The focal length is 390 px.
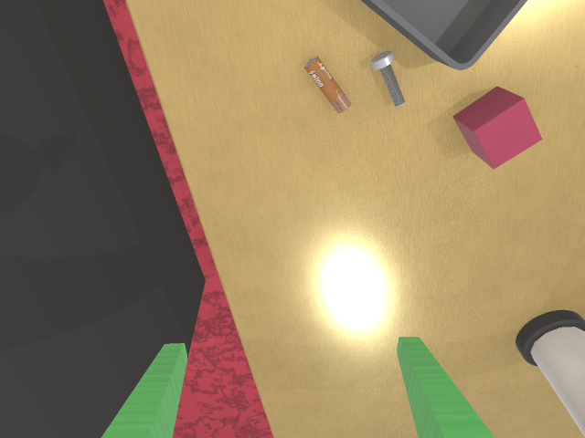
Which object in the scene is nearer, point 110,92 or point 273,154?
point 273,154

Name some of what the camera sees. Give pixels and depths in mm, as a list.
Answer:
- battery [327,85]: 329 mm
- cube [497,126]: 322 mm
- bolt [388,76]: 328 mm

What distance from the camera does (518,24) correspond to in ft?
1.062

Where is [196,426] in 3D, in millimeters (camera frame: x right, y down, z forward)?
(-437, 942, 1759)

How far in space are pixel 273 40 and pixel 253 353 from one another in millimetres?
383

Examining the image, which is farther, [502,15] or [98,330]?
[98,330]

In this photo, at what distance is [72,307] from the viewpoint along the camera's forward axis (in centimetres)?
60.7

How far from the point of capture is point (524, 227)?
431 mm

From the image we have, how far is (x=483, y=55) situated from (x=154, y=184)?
86.6cm

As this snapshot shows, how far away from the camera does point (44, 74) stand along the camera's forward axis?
63.2 centimetres

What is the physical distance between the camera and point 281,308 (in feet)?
1.567

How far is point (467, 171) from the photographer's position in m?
0.392

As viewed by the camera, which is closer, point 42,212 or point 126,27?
point 42,212

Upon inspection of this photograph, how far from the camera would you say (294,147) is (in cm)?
37.1

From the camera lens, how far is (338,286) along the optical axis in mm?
463

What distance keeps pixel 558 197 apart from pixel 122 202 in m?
0.766

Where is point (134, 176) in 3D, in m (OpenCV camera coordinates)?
(-0.369, -0.099, 0.908)

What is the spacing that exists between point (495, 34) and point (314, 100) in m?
0.147
